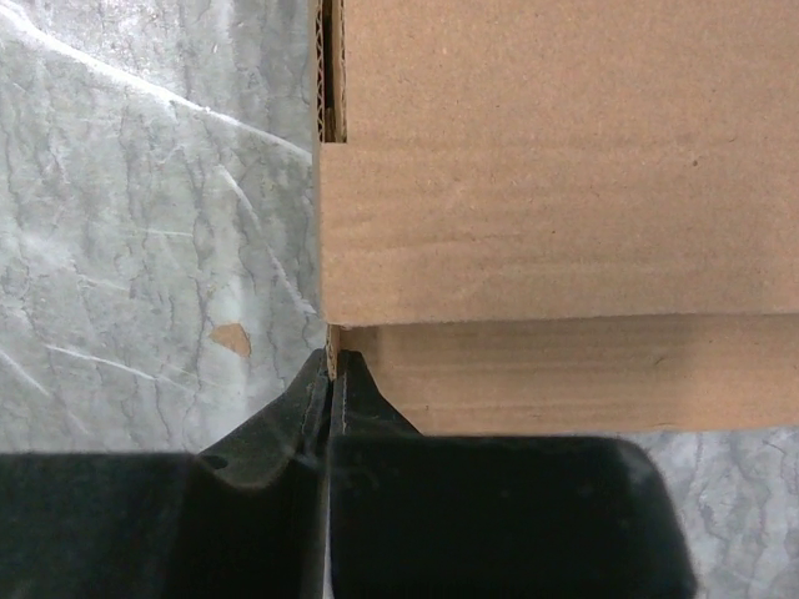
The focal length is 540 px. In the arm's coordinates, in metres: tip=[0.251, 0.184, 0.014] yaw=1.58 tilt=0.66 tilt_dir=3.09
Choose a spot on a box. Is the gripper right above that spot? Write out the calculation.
Box: at (597, 161)
Spot straight below the gripper: (338, 355)
Offset right in the image ~ 0.045 m
Offset up in the image ~ 0.053 m
Image right, in the arm's axes = (cos(yaw), sin(yaw)) = (cos(1.58), sin(1.58)) = (-0.009, 1.000)
Image up, in the arm's axes = (-sin(yaw), cos(yaw)) = (-1.000, -0.009)
Move = offset right * image right + offset up * image up = 0.045 * (-0.009, 1.000) + 0.053 * (-1.000, -0.009) = (-0.053, 0.045) m
Target = tip + move = (0.251, 0.184) + (-0.053, 0.045) = (0.198, 0.229) m
Distance to move = sqrt((-0.053)**2 + 0.045**2) = 0.070 m
Lined up (within 0.02 m)? 0.070 >= 0.02, so no
